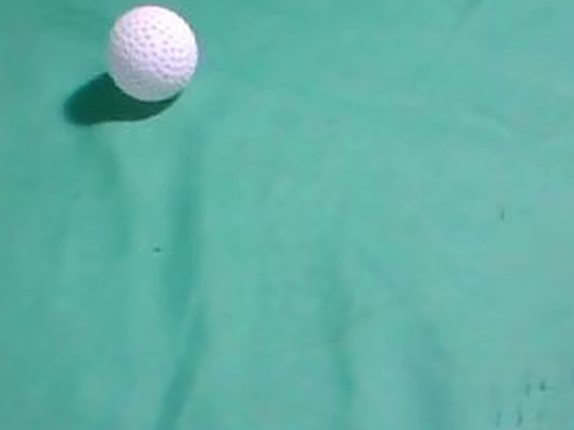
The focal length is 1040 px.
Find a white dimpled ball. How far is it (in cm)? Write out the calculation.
Location: (151, 49)
Edge pixels: (153, 7), (153, 100)
Apparent size = 100 - 7 = 93 px
Real size ≈ 4.0 cm
Depth = focal length · real size / apparent size = 1040 · 4.0 / 93 = 44.7 cm
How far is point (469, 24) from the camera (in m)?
0.459
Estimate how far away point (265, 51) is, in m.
0.479
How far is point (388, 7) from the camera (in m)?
0.481
